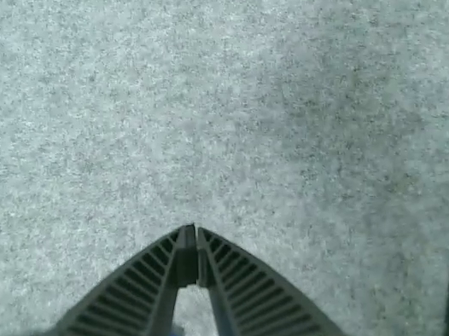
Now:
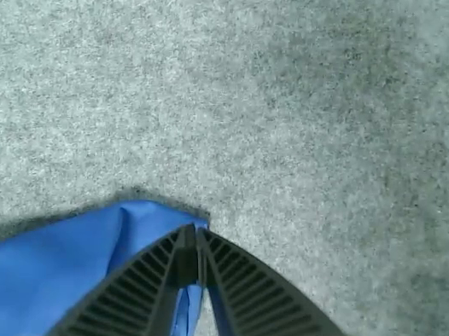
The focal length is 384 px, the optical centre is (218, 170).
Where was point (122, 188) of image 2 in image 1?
hidden
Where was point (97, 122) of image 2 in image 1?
[78, 241]
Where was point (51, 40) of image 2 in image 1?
[40, 168]
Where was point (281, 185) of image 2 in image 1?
hidden
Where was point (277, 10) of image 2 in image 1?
[241, 137]
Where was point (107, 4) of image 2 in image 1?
[91, 136]
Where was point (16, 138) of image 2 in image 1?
[2, 259]
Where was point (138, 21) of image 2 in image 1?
[118, 150]
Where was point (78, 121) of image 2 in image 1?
[60, 241]
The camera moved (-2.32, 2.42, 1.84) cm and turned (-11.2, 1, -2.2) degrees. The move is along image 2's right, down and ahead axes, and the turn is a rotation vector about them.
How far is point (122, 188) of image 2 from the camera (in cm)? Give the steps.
Match in image 1: hidden, so can't triangulate
Estimated depth ≈ 25.2 cm
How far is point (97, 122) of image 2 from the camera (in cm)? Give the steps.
Match in image 1: (78, 241)
Lens distortion: small
Without the rotation = (78, 241) rotated by (11.2, -1, 2.2) degrees = (71, 160)
Parallax in y = 160 − 122 = 38 px
Pixels from centre = 160 − 170 = -10 px
Depth = (focal length × move down − pixels from centre × move ahead) / parallax = (384 × 2.42 − (-10) × 1.84) / 38 = (929.28 − (-18.4)) / 38 = 947.68 / 38 = 24.9 cm
